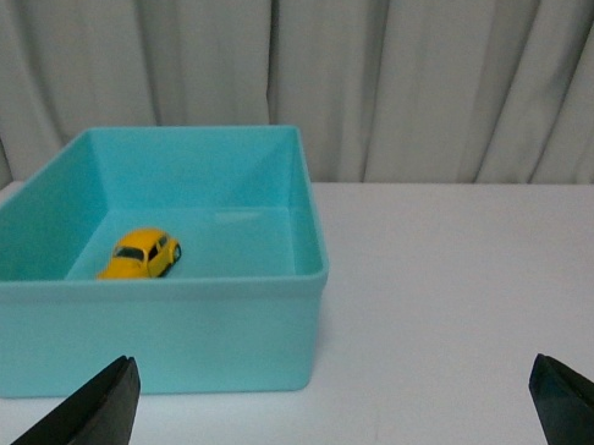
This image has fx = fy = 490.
Distance, point <374, 117> to the yellow beetle toy at <139, 252>, in centimetres?
Answer:
34.2
Distance, point <452, 412> to point <348, 407>, in centimetres?
Answer:
7.4
Distance, point <345, 440> to point <193, 339>, in centimetres?
Answer:
12.2
